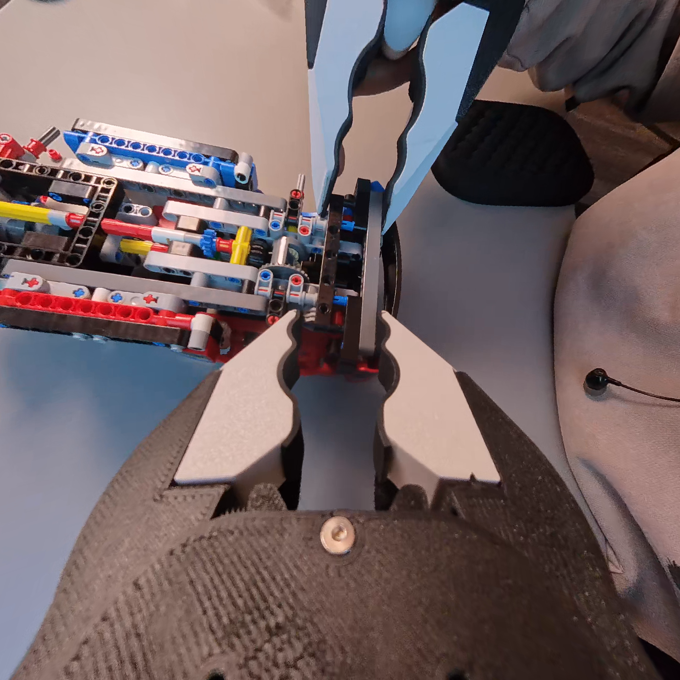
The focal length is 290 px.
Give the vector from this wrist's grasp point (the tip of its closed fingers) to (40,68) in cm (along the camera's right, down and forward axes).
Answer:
(-25.6, -21.7, 9.1)

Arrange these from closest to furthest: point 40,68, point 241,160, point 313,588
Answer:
point 313,588 < point 241,160 < point 40,68

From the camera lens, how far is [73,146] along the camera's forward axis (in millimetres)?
156

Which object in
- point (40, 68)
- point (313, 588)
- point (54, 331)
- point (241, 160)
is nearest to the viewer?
point (313, 588)

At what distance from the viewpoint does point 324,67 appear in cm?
13.5

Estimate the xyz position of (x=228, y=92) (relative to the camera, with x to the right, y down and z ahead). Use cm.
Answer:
(-10.7, -23.6, 27.3)

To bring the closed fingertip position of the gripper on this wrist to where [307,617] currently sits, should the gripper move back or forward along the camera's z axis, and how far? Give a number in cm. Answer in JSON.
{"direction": "back", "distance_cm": 11.1}

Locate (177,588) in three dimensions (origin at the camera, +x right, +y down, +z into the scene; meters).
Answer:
(-0.025, 0.038, 0.044)

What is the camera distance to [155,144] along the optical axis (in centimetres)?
16.0

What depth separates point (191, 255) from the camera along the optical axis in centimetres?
14.9

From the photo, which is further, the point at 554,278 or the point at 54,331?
the point at 554,278

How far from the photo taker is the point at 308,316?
0.148 meters

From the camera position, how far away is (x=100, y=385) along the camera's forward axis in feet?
0.588

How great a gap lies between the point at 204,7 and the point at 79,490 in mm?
461

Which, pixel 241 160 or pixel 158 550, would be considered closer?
pixel 158 550

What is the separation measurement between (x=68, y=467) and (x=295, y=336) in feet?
0.531

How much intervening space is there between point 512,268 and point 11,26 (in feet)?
1.636

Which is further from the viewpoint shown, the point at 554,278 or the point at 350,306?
the point at 554,278

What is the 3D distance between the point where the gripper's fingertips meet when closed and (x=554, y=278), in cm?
24.1

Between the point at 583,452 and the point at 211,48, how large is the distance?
0.488 meters

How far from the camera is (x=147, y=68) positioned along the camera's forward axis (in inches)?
10.41

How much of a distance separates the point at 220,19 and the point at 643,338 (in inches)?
19.27

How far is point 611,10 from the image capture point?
208mm

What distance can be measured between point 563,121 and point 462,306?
268mm

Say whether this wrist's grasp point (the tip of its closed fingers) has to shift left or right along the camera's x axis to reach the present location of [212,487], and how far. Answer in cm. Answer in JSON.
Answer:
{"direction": "left", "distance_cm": 2.7}

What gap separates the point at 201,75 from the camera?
0.273 metres

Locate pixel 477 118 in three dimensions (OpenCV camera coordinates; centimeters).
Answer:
(14.3, -22.9, 29.6)
